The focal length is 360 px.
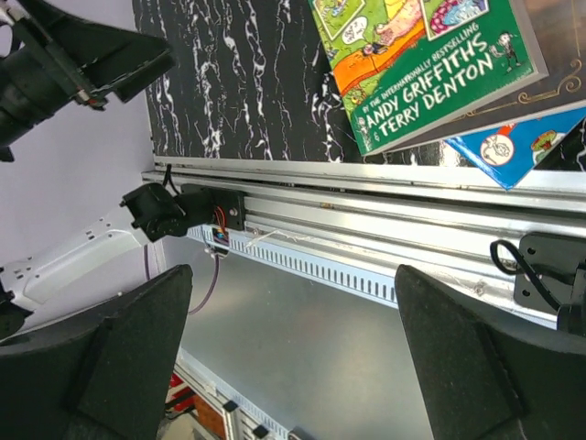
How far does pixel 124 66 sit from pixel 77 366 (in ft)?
1.071

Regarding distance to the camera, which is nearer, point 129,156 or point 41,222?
point 41,222

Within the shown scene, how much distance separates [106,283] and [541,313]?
2.806 ft

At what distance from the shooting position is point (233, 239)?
650mm

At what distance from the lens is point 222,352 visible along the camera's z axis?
0.790 metres

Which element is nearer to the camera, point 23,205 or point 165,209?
point 165,209

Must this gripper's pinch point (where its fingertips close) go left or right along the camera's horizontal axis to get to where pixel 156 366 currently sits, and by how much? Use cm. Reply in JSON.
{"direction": "left", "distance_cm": 4.2}

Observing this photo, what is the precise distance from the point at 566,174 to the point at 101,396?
345 millimetres

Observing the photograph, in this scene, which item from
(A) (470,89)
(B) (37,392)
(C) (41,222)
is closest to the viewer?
(B) (37,392)

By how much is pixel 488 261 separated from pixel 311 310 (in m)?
0.273

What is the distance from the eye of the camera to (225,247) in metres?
0.676

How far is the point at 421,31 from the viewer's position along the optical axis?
0.233m

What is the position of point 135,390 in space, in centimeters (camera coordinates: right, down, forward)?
(-4.4, 4.5, 9.7)

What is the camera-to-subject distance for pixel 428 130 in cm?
27.0

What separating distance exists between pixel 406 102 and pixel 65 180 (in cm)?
76.6

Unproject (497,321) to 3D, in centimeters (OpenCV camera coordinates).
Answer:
(4.7, 2.3, 8.4)

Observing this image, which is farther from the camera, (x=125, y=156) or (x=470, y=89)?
(x=125, y=156)

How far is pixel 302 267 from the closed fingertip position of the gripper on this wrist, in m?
0.390

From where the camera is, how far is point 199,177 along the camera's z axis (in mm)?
698

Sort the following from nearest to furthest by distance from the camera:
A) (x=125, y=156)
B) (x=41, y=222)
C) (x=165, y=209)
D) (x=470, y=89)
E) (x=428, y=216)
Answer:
(x=470, y=89)
(x=428, y=216)
(x=165, y=209)
(x=41, y=222)
(x=125, y=156)

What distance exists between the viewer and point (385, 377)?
470 mm

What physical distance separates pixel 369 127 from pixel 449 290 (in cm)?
19.8

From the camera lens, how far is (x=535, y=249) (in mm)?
309

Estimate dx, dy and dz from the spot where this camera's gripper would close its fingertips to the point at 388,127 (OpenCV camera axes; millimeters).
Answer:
(71, -91, 120)

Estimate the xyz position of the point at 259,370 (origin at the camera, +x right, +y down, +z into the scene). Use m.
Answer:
(-0.072, 0.285, 0.694)

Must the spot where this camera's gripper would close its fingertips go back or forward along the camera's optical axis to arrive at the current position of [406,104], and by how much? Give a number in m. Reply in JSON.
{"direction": "forward", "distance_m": 0.106}

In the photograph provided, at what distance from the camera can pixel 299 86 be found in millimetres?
462
